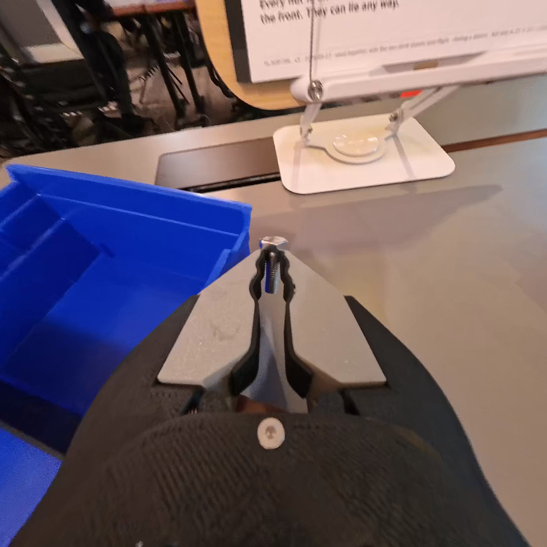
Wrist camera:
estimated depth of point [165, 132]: 193.6 cm
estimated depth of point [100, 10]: 131.0 cm
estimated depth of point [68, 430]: 14.4 cm
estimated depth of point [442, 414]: 5.7 cm
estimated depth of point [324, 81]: 17.2 cm
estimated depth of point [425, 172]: 29.4 cm
